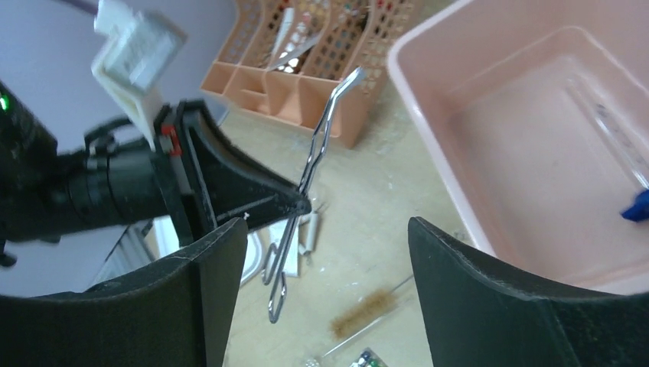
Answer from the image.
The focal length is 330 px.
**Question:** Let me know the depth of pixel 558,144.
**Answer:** 36.7cm

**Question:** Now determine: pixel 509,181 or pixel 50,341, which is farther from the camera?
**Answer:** pixel 509,181

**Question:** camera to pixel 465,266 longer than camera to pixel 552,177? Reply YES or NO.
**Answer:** NO

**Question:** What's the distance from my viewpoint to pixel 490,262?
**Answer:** 9.2cm

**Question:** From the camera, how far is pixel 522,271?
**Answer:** 8.5cm

